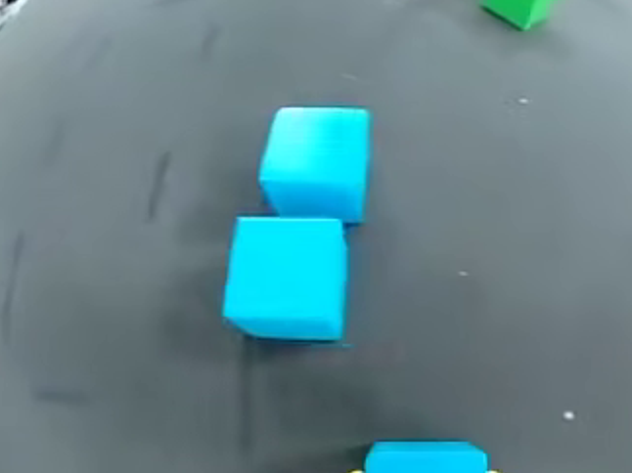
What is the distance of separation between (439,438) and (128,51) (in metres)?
0.26

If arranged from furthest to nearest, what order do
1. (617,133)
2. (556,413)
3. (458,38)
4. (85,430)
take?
(458,38) → (617,133) → (85,430) → (556,413)

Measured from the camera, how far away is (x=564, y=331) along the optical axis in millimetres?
122

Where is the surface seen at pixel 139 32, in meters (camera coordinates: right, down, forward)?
(-0.118, -0.132, 0.223)

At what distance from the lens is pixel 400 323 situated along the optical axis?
13.1cm

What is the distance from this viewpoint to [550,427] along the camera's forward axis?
0.359 ft

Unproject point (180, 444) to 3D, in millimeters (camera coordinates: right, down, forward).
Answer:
(-51, 67, 125)

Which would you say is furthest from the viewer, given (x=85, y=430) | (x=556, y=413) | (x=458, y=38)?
(x=458, y=38)

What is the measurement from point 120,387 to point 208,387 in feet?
0.12

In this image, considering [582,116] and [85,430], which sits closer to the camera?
[85,430]

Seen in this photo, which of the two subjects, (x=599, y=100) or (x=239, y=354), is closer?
(x=239, y=354)

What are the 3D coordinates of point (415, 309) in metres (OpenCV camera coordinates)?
(0.033, 0.024, 0.132)

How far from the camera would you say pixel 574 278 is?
129mm

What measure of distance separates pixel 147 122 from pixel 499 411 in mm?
196

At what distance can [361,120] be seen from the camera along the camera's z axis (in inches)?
5.14

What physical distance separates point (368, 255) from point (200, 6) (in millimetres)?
197

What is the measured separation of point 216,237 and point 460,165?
97 mm

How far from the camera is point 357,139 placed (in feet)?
0.42

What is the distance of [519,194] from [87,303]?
179 millimetres

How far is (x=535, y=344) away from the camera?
0.399 ft

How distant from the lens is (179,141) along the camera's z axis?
0.18 meters

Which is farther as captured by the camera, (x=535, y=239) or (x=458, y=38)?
(x=458, y=38)

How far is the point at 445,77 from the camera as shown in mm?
174
